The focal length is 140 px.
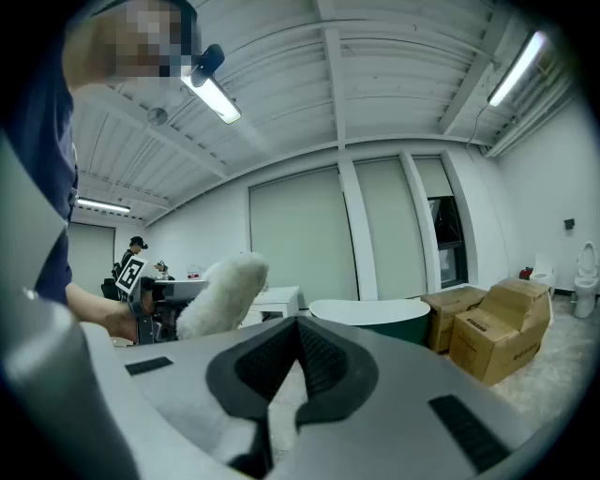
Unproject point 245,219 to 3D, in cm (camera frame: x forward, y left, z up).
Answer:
(214.0, 87.7, 37.1)

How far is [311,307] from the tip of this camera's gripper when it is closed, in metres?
1.43

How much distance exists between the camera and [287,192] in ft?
7.10

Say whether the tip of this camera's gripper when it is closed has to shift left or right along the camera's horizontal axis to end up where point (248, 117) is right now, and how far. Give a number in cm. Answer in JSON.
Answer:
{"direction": "left", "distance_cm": 60.9}

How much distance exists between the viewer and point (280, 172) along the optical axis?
81.36 inches

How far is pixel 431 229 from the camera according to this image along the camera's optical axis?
1457 mm

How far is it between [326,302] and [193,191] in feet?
10.06

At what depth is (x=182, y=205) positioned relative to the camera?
8.638 feet

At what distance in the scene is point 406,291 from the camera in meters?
1.67

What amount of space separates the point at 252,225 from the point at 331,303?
1692mm

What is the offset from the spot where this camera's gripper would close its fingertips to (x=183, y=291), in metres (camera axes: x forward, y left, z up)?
(0.061, 0.166, -0.017)

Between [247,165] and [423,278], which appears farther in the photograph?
[247,165]

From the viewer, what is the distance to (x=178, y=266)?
2.50 metres

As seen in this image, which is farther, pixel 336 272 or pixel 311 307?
pixel 336 272

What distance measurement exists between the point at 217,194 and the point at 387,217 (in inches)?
113.85

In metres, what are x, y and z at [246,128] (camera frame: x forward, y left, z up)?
(1.456, 0.696, 1.465)

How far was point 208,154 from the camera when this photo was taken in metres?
1.68

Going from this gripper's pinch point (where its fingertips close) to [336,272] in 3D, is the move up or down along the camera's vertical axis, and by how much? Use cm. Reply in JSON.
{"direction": "down", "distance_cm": 35.0}

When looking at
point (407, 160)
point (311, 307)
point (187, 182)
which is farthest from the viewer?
point (187, 182)

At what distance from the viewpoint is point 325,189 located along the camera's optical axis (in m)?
2.03

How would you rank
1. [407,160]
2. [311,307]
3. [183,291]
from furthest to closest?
[407,160], [311,307], [183,291]

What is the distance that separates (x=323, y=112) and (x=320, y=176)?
2.951 feet

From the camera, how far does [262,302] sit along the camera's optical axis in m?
1.45

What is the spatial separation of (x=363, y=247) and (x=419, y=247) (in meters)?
0.89

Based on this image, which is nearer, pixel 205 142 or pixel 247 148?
pixel 205 142

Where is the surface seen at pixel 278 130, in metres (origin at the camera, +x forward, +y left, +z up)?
(1.586, 0.289, 1.501)

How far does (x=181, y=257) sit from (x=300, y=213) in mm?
2677
